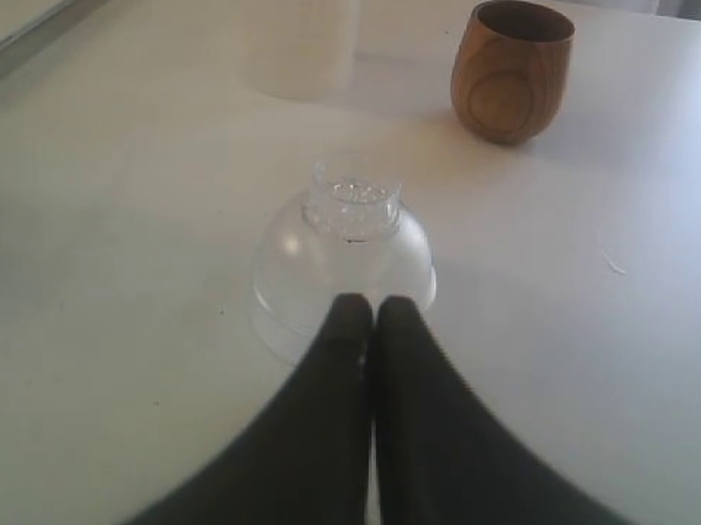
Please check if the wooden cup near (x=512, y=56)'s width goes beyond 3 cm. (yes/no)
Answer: Yes.
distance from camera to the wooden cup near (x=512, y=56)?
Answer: 44 cm.
